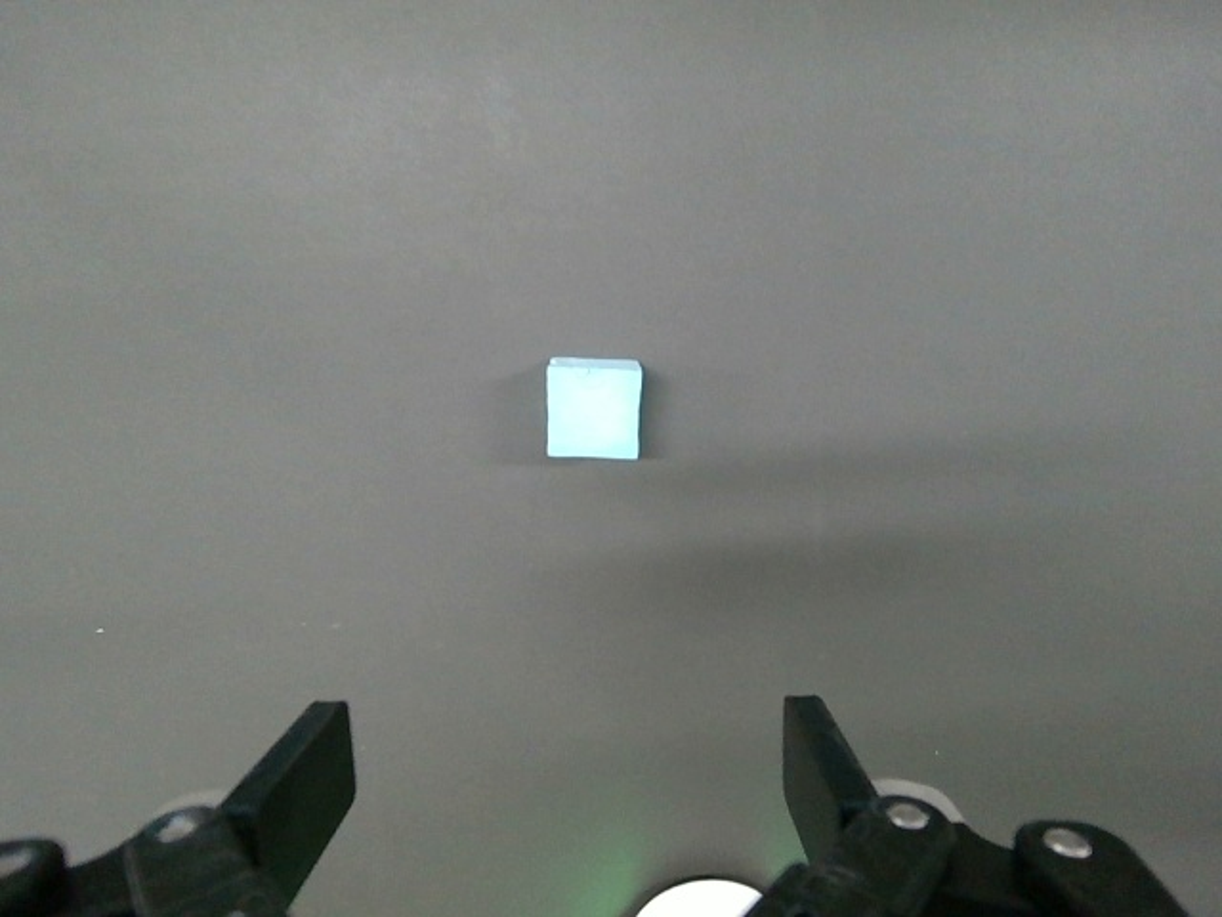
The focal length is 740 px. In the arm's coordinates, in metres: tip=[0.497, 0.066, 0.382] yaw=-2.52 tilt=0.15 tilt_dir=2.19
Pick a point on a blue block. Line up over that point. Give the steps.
Blue block: pixel (592, 411)
Where the gripper would land: (601, 442)
Gap right in the image ≈ -0.005 m
Gap up in the image ≈ 0.021 m
Image right, in the arm's axes = (cos(yaw), sin(yaw)) = (cos(-2.52), sin(-2.52)) = (-0.813, -0.582)
Image up, in the arm's axes = (-sin(yaw), cos(yaw)) = (0.582, -0.813)
Move = gap right * image right + gap up * image up = -0.005 * (-0.813, -0.582) + 0.021 * (0.582, -0.813) = (0.016, -0.014) m
Target = tip + move = (0.497, 0.066) + (0.016, -0.014) = (0.513, 0.052) m
Distance to move = sqrt(0.016^2 + (-0.014)^2) = 0.021 m
Already lined up (within 0.02 m)? 0.021 >= 0.02, so no
